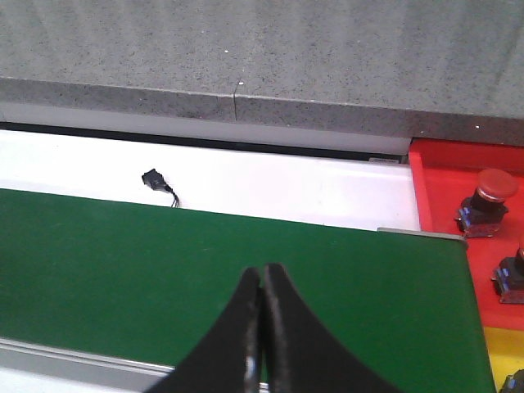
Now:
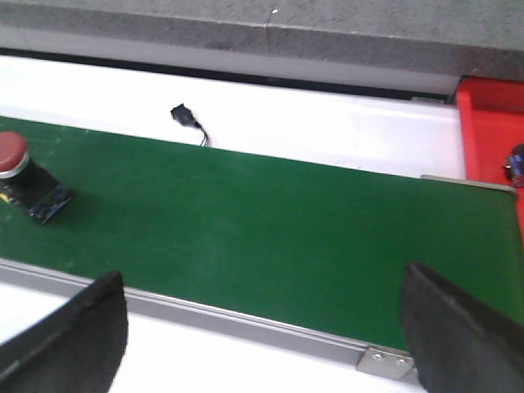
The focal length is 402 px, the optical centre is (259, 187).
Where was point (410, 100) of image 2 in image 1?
[368, 160]
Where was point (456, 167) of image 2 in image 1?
[412, 220]
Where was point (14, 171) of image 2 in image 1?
out of view
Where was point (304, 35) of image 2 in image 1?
[267, 104]
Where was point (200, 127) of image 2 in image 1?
[170, 190]
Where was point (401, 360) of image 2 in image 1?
out of view
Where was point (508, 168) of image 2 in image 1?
[459, 220]
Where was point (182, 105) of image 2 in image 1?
[153, 170]
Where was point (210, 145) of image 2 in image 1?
[179, 206]
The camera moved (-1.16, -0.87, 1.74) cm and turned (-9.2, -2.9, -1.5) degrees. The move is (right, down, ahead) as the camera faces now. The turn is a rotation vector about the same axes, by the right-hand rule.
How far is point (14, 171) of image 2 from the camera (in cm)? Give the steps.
In image 1: out of view, so can't triangulate
Estimated depth: about 29.8 cm
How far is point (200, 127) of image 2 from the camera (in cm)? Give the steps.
In image 1: (170, 190)
Lens distortion: small
Corrected for the turn = (170, 190) rotated by (9.2, 2.9, 1.5) degrees = (191, 123)
Disparity in x = 191 - 200 = -9 px, too small to triangulate
Estimated depth: about 48.9 cm
